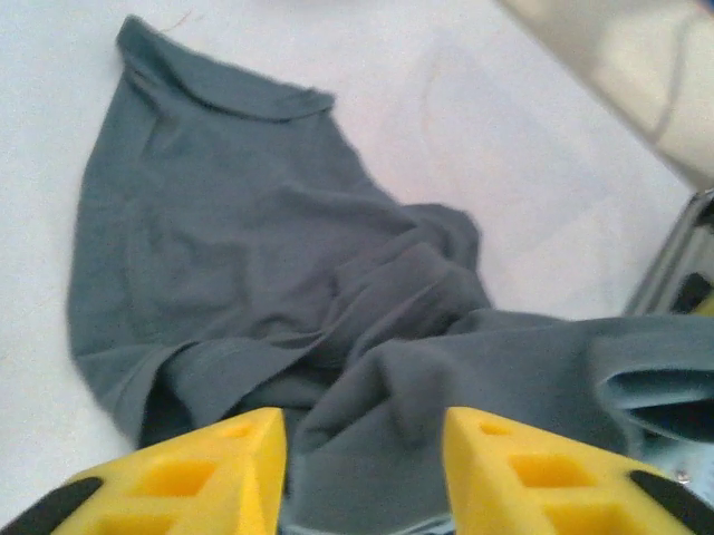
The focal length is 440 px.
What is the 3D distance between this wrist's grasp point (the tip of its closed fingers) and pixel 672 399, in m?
0.120

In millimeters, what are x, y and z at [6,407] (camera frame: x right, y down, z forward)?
(-190, 76, 235)

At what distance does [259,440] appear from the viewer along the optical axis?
7.6 cm

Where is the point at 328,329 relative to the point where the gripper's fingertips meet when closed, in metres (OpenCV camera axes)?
(-0.018, 0.000, 0.149)

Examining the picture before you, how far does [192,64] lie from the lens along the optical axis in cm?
36.7

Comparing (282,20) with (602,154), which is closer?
(282,20)

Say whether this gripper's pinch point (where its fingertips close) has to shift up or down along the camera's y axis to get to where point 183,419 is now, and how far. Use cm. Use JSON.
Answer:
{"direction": "down", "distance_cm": 4.7}

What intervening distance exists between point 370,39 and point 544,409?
1.453 feet

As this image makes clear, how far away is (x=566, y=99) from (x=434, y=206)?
1.135 feet

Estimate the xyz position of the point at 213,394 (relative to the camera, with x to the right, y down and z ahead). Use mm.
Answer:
(-71, 63, 215)

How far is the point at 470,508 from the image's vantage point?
0.074 meters

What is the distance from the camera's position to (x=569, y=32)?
2.062ft

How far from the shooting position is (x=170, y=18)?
1.294 ft

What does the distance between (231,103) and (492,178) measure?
261 mm

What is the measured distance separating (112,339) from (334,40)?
0.364 meters

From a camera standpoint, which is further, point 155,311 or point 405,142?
point 405,142

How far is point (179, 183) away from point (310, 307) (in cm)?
14.7

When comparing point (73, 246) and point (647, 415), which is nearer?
point (647, 415)

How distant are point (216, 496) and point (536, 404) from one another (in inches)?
5.25

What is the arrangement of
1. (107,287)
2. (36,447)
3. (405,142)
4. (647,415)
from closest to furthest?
(647,415) < (36,447) < (107,287) < (405,142)

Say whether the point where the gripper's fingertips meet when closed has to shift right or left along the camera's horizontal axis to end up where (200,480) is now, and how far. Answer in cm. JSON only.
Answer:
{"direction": "left", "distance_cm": 2.8}

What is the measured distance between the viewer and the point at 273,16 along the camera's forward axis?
44.3cm

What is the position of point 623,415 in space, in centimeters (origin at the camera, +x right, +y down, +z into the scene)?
(9.2, 5.2, 15.1)

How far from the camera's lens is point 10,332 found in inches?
9.87

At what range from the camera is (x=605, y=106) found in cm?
58.8

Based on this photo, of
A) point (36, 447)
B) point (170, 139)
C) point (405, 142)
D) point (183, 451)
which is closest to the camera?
point (183, 451)

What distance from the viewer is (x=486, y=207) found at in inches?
16.79
